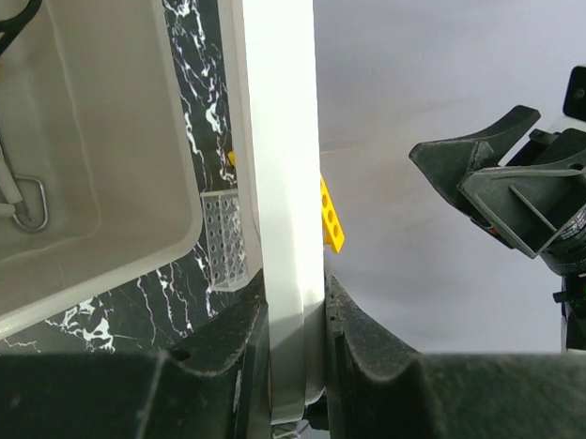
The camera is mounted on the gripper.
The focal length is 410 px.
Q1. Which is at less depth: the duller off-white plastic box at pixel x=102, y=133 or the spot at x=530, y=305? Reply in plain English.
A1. Comparing how far the duller off-white plastic box at pixel x=102, y=133 and the spot at x=530, y=305 are from the camera, the nearer is the duller off-white plastic box at pixel x=102, y=133.

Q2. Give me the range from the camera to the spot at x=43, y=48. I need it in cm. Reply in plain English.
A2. Along the camera's viewing axis, the spot at x=43, y=48 is 34.1 centimetres out.

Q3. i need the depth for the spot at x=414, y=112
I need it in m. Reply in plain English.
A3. In camera coordinates, the spot at x=414, y=112 has a depth of 0.701 metres.

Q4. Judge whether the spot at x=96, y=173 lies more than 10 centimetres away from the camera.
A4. yep

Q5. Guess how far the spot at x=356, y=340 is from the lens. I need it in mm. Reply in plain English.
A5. The estimated depth of the spot at x=356, y=340 from the camera is 78 millimetres.

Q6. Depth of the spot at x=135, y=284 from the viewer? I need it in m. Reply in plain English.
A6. From the lens, the spot at x=135, y=284 is about 0.444 metres away.

